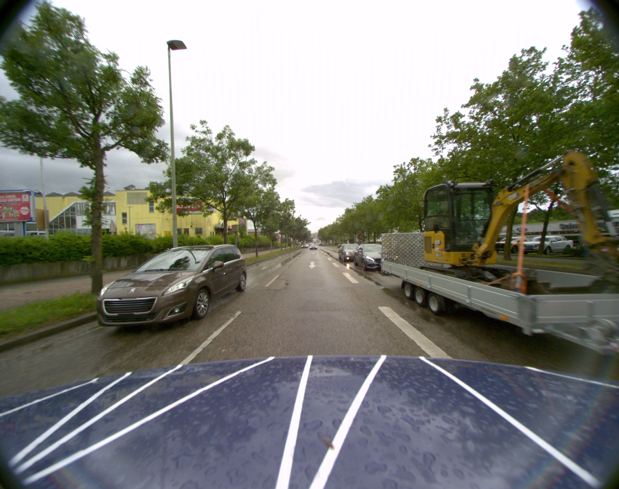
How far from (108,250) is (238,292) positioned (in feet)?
34.3

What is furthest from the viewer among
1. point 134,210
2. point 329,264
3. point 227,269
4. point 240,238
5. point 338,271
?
point 134,210

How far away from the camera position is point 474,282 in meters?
4.59

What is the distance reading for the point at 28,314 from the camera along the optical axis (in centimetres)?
471

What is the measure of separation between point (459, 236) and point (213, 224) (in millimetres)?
49138

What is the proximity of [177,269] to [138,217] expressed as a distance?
146 ft

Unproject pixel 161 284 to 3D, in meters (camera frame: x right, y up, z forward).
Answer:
(-2.98, -0.74, 4.35)

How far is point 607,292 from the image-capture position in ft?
8.03

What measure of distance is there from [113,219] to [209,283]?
49623mm

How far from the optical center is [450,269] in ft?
15.1

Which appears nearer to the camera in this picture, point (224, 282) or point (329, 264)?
point (224, 282)

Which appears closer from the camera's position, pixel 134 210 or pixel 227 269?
pixel 227 269

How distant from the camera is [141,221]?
40163mm

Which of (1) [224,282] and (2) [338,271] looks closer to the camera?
(1) [224,282]

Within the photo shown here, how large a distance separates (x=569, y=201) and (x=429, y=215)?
2633 millimetres

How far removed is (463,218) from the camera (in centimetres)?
568

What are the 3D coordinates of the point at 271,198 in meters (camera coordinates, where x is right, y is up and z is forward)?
(-3.64, 4.54, 20.30)

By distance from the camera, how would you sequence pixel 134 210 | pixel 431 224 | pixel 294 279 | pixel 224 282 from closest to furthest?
1. pixel 431 224
2. pixel 224 282
3. pixel 294 279
4. pixel 134 210

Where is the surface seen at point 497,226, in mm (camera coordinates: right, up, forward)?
(3349, 367, 3889)

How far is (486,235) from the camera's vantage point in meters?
4.16

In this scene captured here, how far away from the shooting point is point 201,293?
4726mm

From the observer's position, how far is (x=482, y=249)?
170 inches

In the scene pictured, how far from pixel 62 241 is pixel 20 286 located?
2647 mm
